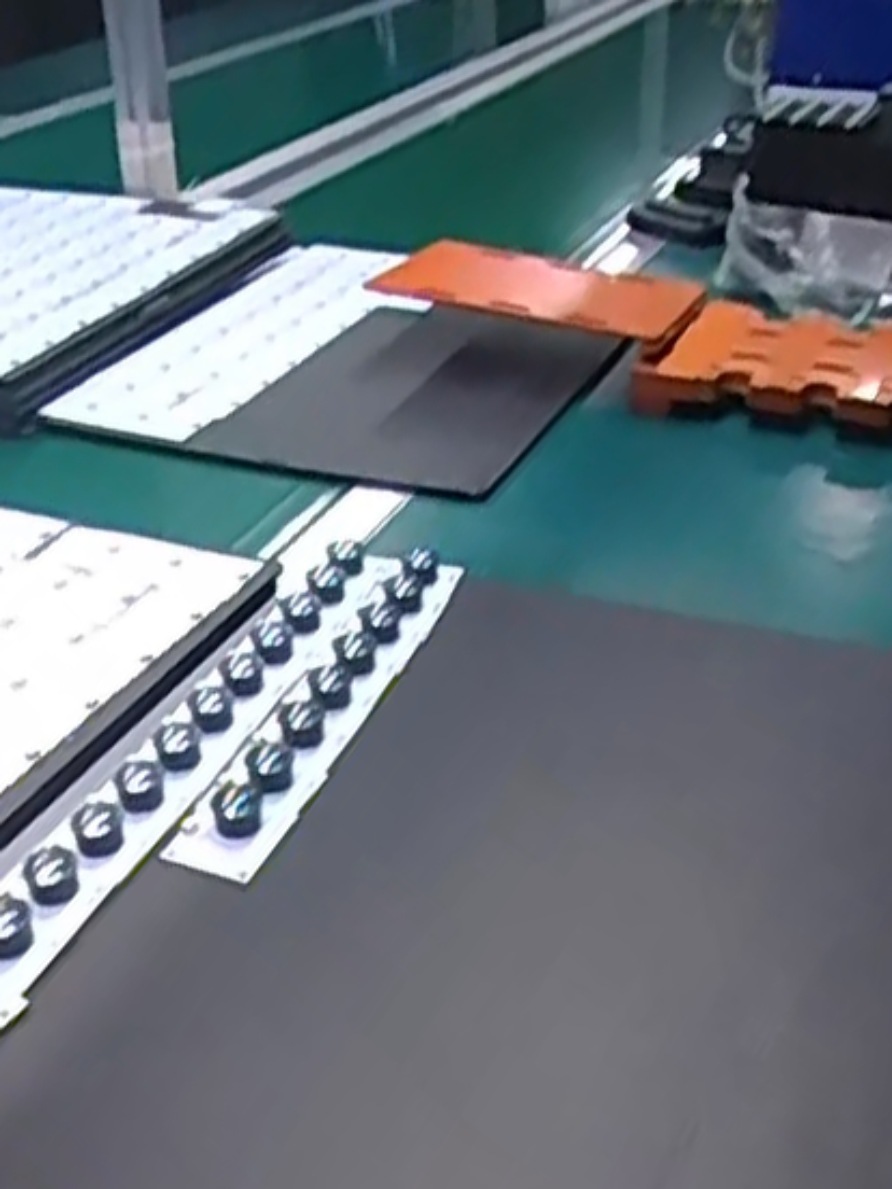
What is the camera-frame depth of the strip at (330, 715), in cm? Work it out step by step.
Edge pixels: (440, 562), (201, 871)
Actual span across the line of sight ≈ 19.3 cm
Span in pixels = √((440 - 201)² + (871 - 562)²) = 391 px
Focal length ≈ 1470 px
Distance = focal length · actual span / span in pixels = 1470 · 19.3 / 391 = 72.6 cm
